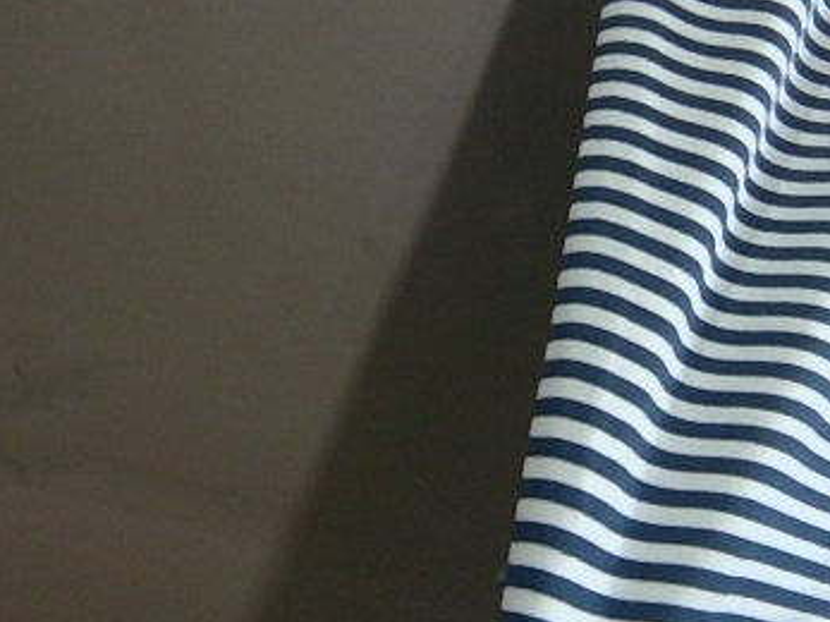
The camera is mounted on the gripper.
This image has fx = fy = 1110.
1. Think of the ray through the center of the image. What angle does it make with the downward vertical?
Approx. 11 deg.
